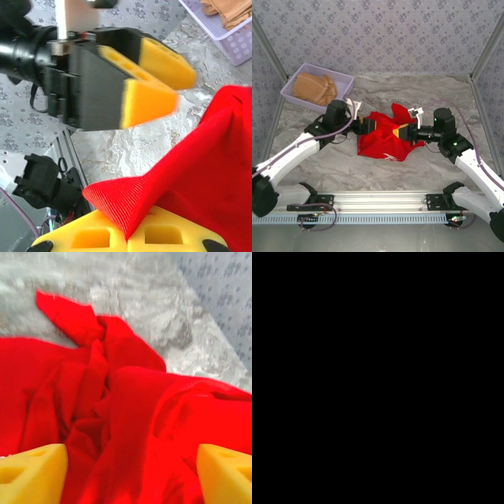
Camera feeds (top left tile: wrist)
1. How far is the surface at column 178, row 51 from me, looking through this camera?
0.626 metres.
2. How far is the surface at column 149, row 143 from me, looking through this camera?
0.500 metres.
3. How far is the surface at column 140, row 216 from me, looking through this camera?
0.074 metres.
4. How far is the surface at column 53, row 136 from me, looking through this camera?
0.799 metres.
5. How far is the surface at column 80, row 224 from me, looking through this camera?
0.074 metres.
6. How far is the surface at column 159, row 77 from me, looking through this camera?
0.224 metres.
